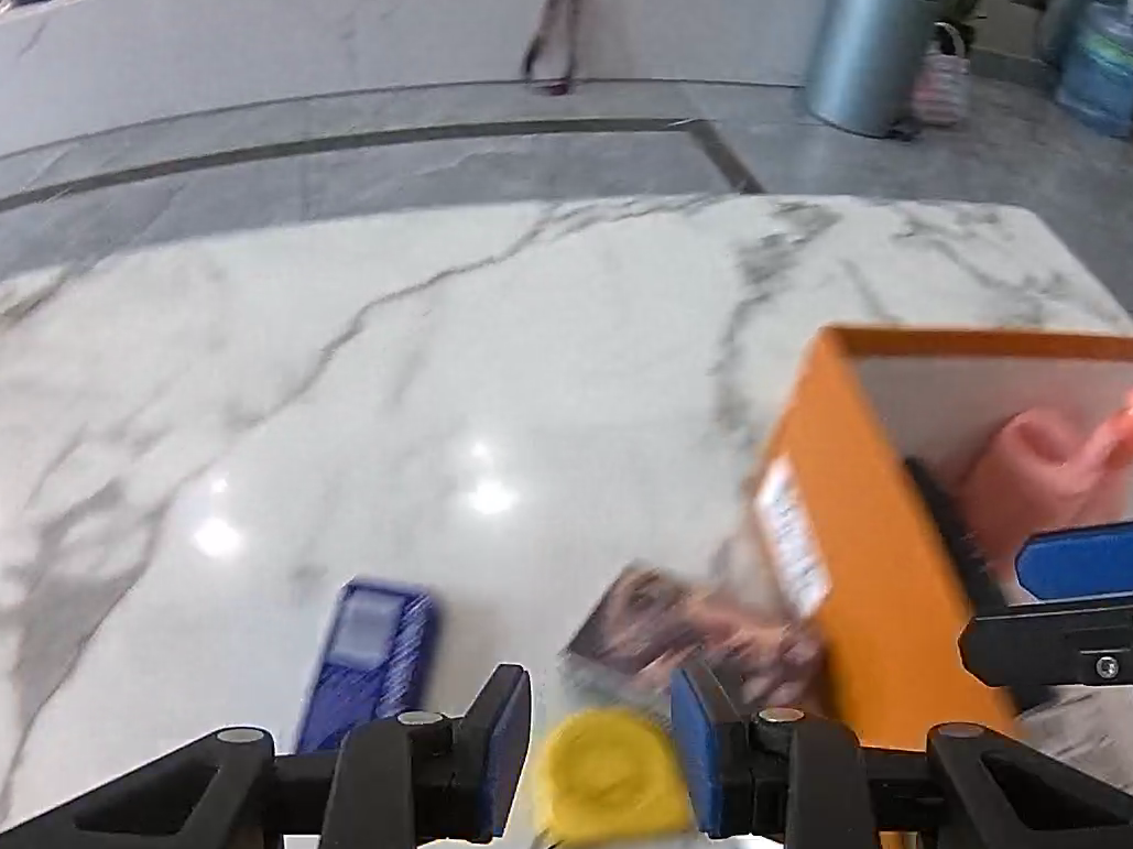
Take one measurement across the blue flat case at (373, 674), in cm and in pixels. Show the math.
Physical size ≈ 4.2 cm
Endpoints: (317, 661), (425, 686)
Size in pixels = sqrt((425 - 317)^2 + (686 - 661)^2) = 111 px
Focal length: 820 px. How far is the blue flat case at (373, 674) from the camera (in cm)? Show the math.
Depth = focal length * physical size / size in pixels = 820 * 4.2 / 111 = 31.0 cm
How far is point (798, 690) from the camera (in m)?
0.284
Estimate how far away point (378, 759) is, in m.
0.089
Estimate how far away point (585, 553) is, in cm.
35.7
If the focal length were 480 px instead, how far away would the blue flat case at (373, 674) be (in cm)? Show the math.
Depth = focal length * physical size / size in pixels = 480 * 4.2 / 111 = 18.2 cm
